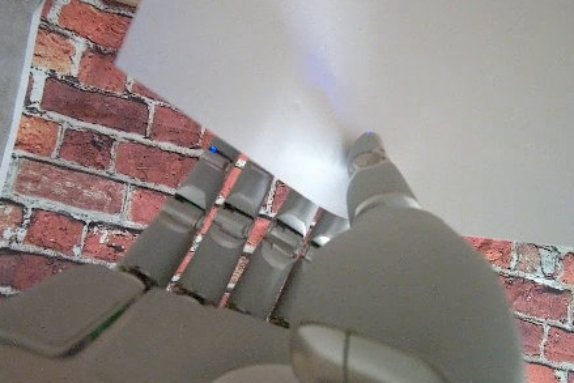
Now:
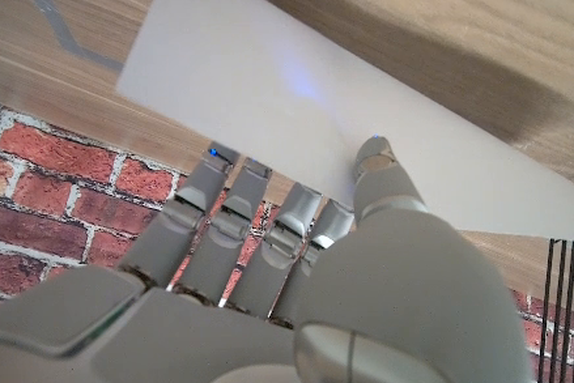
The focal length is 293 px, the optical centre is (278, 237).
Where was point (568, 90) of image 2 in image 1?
out of view
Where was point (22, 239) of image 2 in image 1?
[91, 117]
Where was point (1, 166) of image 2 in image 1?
[65, 44]
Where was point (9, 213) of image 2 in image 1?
[77, 92]
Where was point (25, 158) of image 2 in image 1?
[84, 36]
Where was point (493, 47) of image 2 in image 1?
out of view
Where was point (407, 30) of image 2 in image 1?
out of view
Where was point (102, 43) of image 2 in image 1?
out of view
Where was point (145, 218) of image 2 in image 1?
hidden
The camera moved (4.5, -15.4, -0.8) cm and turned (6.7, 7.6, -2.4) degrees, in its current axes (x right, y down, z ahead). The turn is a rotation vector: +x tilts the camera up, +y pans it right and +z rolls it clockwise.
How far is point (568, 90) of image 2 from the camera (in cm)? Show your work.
Match in image 1: out of view, so can't triangulate
Depth ~ 19.1 cm
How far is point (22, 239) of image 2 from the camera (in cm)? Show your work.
Match in image 1: (91, 117)
Lens distortion: small, but non-square pixels can throw off triangulation
Depth ~ 48.9 cm
